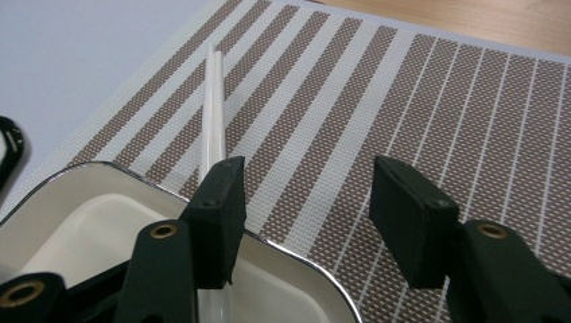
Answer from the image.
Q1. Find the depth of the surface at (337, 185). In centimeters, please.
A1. ~13.3 cm

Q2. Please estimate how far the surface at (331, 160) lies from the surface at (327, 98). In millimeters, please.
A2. ~39 mm

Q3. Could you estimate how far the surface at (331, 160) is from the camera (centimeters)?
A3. ~14.0 cm

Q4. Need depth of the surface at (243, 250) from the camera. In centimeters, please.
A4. ~11.4 cm

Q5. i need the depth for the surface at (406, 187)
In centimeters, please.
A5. ~7.6 cm

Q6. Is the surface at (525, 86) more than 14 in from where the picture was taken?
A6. No

